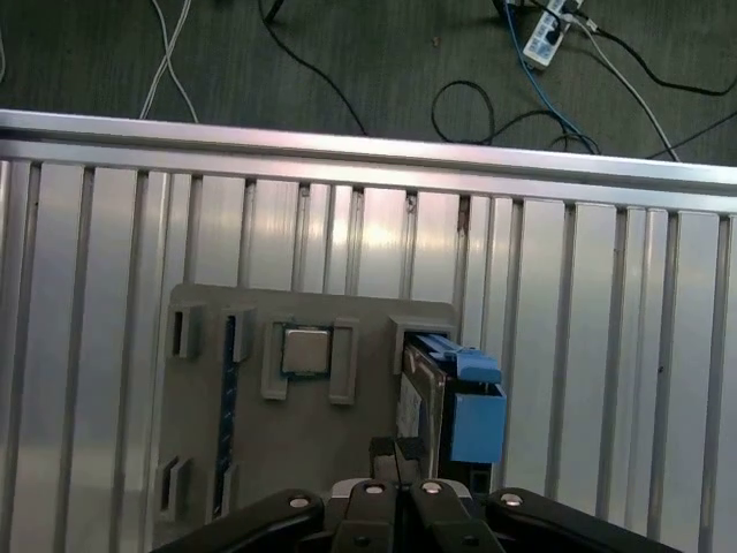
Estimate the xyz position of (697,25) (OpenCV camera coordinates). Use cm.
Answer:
(89.0, -68.6, 121.4)

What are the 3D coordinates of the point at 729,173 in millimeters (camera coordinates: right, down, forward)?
(275, -82, 341)

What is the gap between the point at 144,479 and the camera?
1.095 ft

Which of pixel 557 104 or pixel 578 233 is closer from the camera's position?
pixel 578 233

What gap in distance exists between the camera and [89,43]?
1178 mm

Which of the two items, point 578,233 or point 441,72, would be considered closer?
point 578,233

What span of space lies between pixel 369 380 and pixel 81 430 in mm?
216

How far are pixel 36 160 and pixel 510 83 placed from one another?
1146 mm

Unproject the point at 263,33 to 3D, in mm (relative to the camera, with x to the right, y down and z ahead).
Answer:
(-267, -646, 1183)

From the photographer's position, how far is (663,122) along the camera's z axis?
1.210 m

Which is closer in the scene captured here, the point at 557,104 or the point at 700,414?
the point at 700,414

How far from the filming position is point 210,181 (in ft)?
1.109

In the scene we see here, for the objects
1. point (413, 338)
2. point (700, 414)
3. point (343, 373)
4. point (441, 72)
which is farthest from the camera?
point (441, 72)

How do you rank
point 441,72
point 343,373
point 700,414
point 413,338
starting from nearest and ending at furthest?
point 413,338, point 343,373, point 700,414, point 441,72

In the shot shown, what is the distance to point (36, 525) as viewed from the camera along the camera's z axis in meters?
0.332

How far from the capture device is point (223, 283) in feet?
1.106

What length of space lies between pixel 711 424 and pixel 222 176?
414mm

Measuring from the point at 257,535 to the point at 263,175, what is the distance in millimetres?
282

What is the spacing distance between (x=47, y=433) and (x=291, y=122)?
3.272 ft

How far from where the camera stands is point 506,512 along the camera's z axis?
10.8cm

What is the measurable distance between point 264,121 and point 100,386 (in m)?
0.981

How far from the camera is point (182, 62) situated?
1180 millimetres

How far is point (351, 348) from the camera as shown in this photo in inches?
12.59
